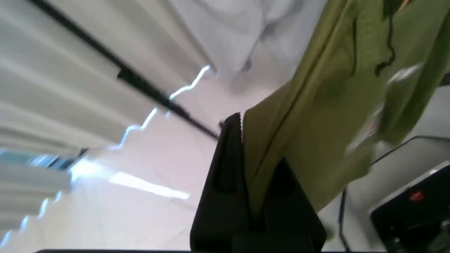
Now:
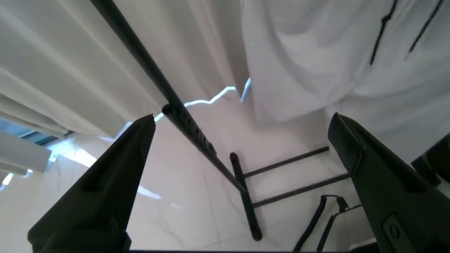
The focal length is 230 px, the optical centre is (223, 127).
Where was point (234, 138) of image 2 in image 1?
[220, 109]
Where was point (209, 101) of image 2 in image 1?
[190, 86]
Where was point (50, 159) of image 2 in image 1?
[73, 180]
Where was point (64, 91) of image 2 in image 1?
[63, 112]
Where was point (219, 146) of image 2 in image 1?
[209, 121]
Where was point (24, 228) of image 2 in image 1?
[69, 241]
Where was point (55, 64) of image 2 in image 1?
[47, 90]
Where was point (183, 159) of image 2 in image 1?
[181, 142]
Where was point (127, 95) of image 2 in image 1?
[117, 102]
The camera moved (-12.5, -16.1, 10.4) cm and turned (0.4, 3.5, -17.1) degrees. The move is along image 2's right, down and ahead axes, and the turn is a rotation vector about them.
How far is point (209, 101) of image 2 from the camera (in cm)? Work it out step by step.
Match in image 1: (190, 86)
Lens distortion: small
Without the rotation = (190, 86) rotated by (-0.4, -3.5, 17.1) degrees = (189, 77)
Shift in y = 77 - 101 = -24 px
Pixels from centre = 77 - 127 = -50 px
Depth = (focal length * move down - pixels from centre * move ahead) / shift = (230 * (-16.1) - (-50) * 10.4) / (-24) = (-3703 - (-520)) / (-24) = -3183 / (-24) = 132.6 cm
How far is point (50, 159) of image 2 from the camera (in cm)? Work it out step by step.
Match in image 1: (73, 180)
Lens distortion: small
Without the rotation = (73, 180) rotated by (-0.4, -3.5, 17.1) degrees = (42, 133)
Shift in y = 133 - 159 = -26 px
Pixels from centre = 133 - 127 = 6 px
Depth = (focal length * move down - pixels from centre * move ahead) / shift = (230 * (-16.1) - 6 * 10.4) / (-26) = (-3703 - 62.4) / (-26) = -3765.4 / (-26) = 144.8 cm
